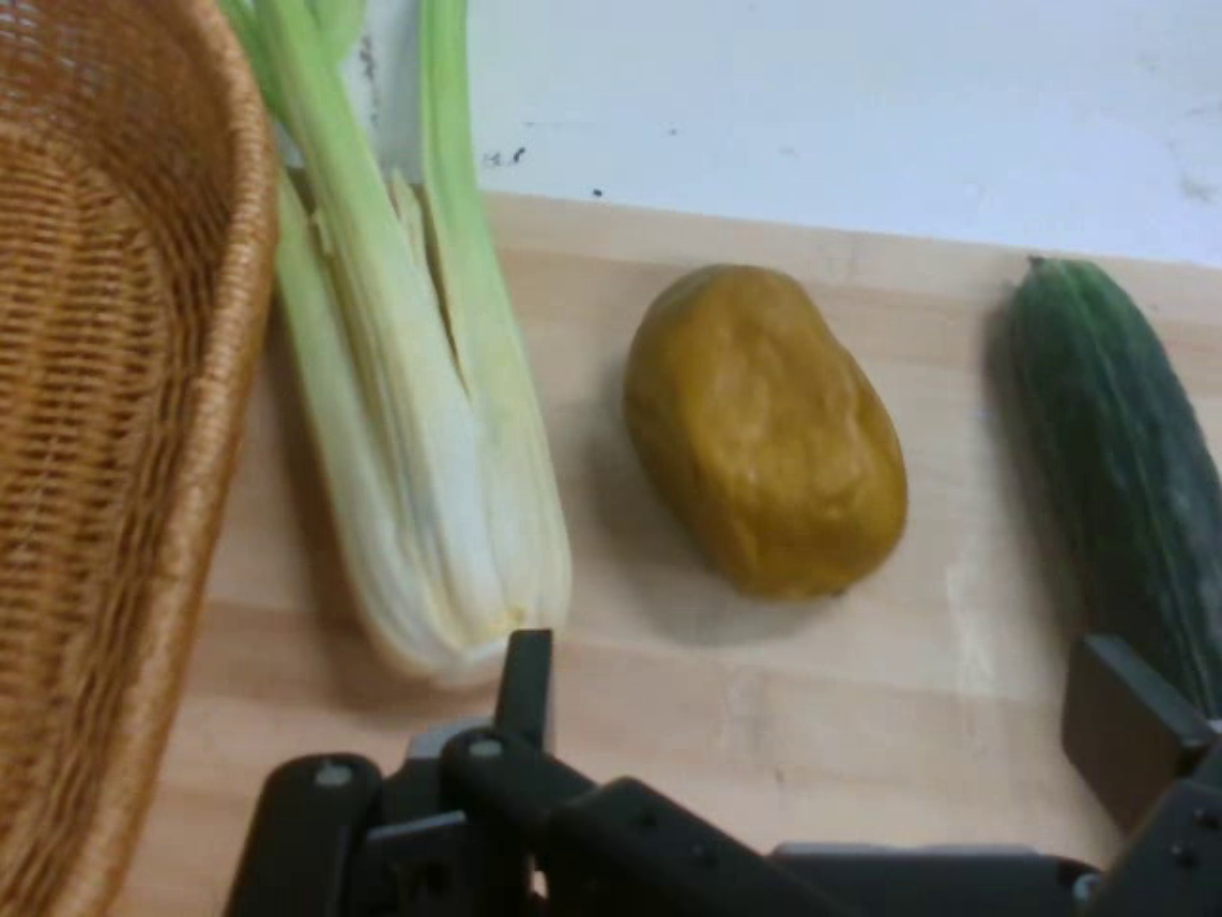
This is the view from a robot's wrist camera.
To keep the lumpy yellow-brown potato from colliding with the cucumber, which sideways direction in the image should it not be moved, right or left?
right
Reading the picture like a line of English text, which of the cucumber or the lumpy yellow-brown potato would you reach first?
the lumpy yellow-brown potato
